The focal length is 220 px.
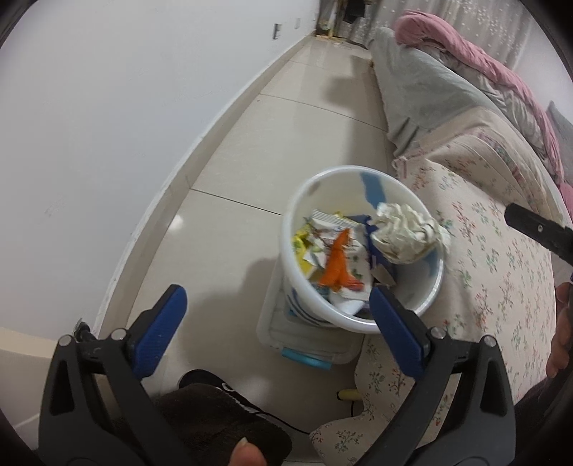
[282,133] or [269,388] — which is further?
[282,133]

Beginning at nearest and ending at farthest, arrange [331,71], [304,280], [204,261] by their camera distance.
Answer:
1. [304,280]
2. [204,261]
3. [331,71]

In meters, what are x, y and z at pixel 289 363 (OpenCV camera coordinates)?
(0.025, 0.284, 0.393)

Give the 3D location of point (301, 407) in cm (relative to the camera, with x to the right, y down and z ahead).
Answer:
(4.9, 38.1, 34.5)

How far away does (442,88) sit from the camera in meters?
0.354

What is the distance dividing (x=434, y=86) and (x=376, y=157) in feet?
1.220

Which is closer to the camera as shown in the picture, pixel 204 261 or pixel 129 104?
pixel 129 104

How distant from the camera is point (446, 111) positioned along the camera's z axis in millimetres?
346

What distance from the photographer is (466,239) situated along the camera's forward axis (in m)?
0.201

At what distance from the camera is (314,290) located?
0.568ft

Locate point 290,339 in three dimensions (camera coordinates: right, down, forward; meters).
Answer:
(0.021, 0.178, 0.315)

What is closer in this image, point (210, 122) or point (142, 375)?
point (142, 375)

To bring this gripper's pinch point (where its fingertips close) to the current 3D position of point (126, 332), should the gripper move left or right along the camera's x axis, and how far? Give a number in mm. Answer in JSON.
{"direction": "left", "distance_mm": 57}

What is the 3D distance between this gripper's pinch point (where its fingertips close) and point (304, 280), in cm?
5.3

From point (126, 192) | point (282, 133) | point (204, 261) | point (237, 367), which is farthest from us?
point (282, 133)

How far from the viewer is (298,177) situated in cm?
63.5

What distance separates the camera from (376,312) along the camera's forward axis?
0.094m

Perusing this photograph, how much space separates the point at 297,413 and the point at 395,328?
0.439 m

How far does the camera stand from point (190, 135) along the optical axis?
0.498 m

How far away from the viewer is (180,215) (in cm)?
52.9

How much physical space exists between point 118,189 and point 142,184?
0.070 m

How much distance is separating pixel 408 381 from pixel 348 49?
8.320ft

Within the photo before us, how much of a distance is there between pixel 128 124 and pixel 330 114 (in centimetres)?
79.3

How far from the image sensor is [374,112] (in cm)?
92.2

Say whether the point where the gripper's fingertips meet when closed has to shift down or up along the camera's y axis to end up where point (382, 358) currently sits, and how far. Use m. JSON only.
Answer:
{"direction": "down", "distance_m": 0.143}

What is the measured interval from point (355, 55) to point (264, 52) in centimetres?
143.9

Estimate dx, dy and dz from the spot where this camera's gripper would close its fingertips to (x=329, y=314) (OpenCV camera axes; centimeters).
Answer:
(4.2, 3.6, 3.4)
